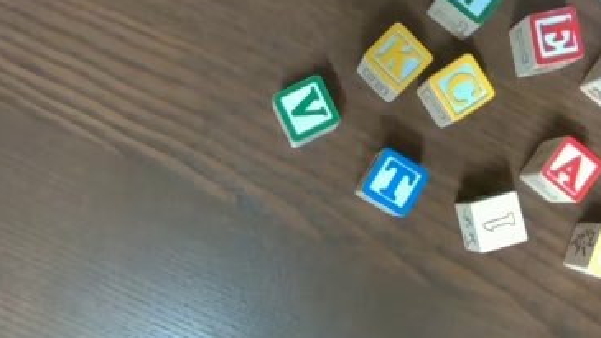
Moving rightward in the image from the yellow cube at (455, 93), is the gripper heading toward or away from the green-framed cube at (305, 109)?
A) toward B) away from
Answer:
B)
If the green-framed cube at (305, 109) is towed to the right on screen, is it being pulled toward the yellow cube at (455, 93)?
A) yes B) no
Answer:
A)
